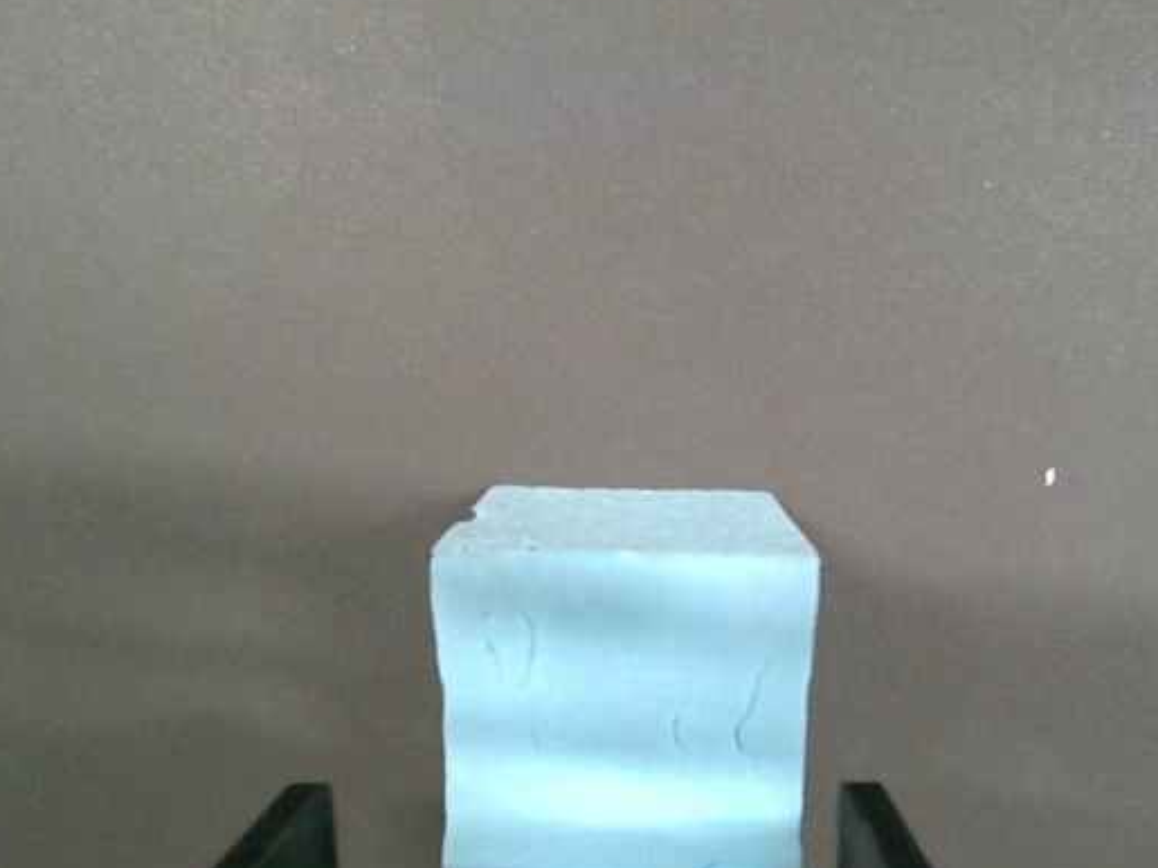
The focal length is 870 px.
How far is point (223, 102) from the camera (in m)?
0.173
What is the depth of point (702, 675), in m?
0.134
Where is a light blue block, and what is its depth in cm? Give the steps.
Position in the image: (628, 628)
Opposite edges: (445, 703), (805, 710)
Size in pixels = sqrt((805 - 445)^2 + (710 - 703)^2) = 360 px
Physical size ≈ 5.6 cm
Depth = focal length * physical size / size in pixels = 870 * 5.6 / 360 = 13.5 cm
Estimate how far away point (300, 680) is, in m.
0.198
